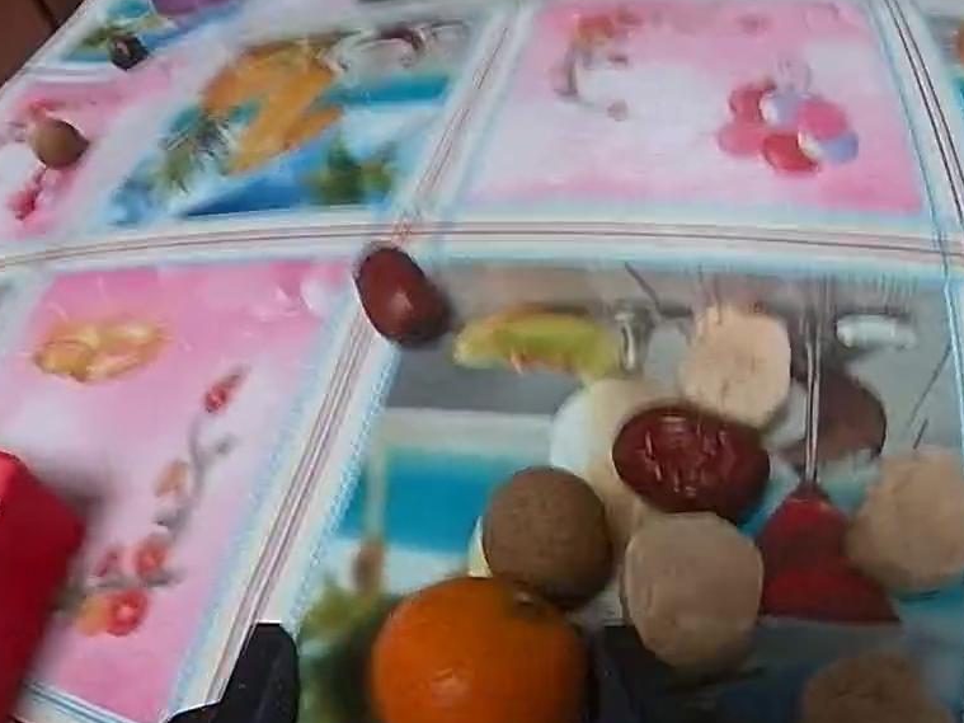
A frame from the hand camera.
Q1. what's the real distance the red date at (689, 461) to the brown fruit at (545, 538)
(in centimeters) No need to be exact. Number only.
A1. 3

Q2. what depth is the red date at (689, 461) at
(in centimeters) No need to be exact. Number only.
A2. 13

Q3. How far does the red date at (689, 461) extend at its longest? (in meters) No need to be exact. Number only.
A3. 0.03

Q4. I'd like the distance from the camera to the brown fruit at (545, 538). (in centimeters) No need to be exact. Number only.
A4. 12

